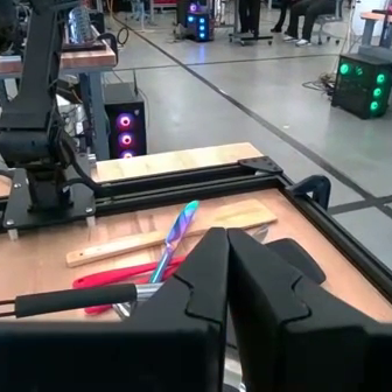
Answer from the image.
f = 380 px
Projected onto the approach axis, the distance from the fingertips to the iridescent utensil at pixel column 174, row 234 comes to 35.5 centimeters.
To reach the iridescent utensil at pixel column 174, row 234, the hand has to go left.
